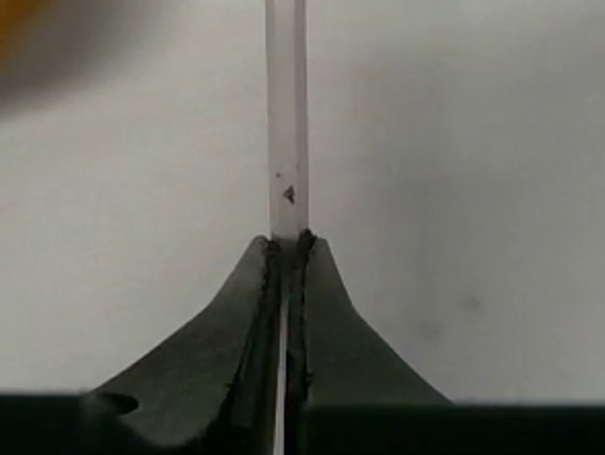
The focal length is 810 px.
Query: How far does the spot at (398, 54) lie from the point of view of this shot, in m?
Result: 0.213 metres
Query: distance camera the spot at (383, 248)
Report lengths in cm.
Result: 23.4 centimetres
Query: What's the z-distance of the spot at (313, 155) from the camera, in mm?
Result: 225 millimetres
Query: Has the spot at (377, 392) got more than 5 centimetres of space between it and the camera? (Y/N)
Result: Y
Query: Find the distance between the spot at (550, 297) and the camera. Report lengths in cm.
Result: 23.6 centimetres
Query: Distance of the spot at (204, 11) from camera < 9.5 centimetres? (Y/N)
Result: N
